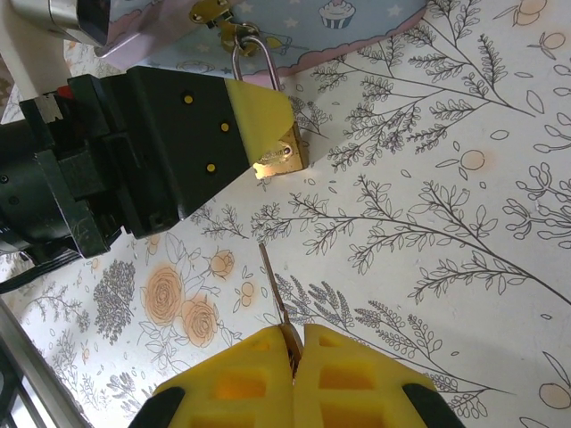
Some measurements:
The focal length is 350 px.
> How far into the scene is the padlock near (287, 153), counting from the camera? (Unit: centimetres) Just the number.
18.7
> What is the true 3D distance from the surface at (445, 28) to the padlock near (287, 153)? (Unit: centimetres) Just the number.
9.6
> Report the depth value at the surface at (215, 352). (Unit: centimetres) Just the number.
20.2
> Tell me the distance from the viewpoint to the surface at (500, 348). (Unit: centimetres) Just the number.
12.7
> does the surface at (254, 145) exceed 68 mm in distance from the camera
Yes
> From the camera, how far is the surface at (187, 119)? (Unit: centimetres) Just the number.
13.4
